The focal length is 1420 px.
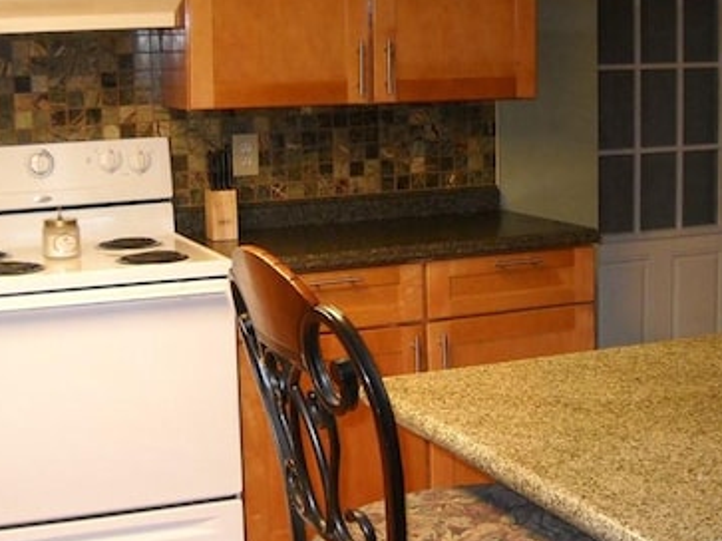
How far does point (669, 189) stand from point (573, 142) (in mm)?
645

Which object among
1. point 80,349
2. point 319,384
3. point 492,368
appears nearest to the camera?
point 319,384

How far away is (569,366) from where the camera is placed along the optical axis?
228 centimetres

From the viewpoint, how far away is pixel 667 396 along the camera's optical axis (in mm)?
2071

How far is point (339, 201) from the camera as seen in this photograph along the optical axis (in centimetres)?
428

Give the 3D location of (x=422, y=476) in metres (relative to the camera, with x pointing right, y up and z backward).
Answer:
(0.16, -0.55, -3.80)

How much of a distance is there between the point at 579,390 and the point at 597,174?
8.42 feet

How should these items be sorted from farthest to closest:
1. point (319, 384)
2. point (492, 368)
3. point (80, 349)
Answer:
point (80, 349) → point (492, 368) → point (319, 384)

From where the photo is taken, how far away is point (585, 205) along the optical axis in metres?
4.52

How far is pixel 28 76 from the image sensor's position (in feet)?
12.9

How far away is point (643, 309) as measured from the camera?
497cm

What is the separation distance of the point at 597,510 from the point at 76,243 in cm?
233

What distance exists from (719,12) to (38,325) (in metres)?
2.80

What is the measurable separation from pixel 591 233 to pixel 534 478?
91.6 inches

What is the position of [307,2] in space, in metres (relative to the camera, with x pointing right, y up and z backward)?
(-0.15, 0.73, -3.85)

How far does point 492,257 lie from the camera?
3857mm

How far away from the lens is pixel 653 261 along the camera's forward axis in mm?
4991

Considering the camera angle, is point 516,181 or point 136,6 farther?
point 516,181

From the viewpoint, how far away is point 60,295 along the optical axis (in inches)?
132

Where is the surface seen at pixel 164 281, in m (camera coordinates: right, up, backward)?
(-0.48, -0.03, -3.45)

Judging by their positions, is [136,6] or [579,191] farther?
[579,191]

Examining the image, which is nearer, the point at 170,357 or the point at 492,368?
the point at 492,368

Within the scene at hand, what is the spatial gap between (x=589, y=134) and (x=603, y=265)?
57 cm
